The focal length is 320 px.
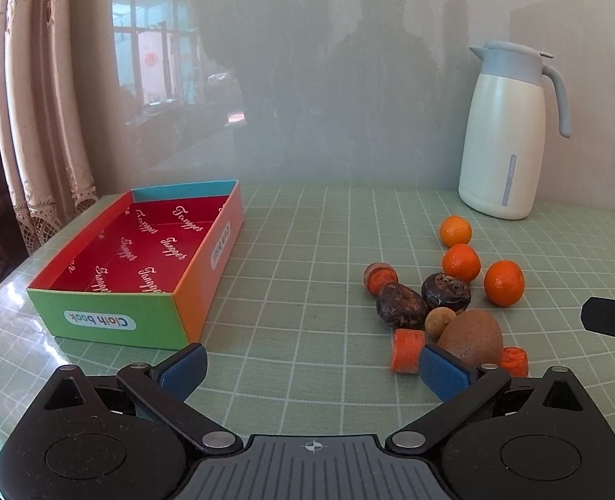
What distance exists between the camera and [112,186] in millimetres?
634

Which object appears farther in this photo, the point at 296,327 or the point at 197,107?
the point at 197,107

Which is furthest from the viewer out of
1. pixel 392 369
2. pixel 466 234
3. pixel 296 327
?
pixel 466 234

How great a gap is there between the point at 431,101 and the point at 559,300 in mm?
375

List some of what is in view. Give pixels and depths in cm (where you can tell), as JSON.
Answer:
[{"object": "small tan longan", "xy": [440, 322]}, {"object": "green checked tablecloth", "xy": [314, 238], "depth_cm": 39.0}, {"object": "brown kiwi", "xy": [472, 337], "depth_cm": 18.9}, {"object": "open cardboard box", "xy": [141, 268], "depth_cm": 33.9}]

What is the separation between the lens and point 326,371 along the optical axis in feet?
0.726

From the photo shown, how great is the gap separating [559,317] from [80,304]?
17.08 inches

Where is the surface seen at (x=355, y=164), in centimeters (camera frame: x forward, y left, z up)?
(55.2, -8.4, 15.0)

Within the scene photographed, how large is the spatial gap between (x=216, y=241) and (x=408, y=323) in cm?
19.1

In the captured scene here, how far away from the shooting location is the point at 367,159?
54.4 cm

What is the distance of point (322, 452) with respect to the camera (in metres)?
0.056

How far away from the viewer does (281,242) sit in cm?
38.3

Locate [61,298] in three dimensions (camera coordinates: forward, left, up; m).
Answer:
(0.209, 0.204, -0.036)

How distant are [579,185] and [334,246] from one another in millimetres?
549

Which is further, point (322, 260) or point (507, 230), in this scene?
point (507, 230)

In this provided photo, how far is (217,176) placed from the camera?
23.49 inches

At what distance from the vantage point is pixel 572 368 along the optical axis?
0.623ft

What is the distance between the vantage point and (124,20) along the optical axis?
44.9 centimetres
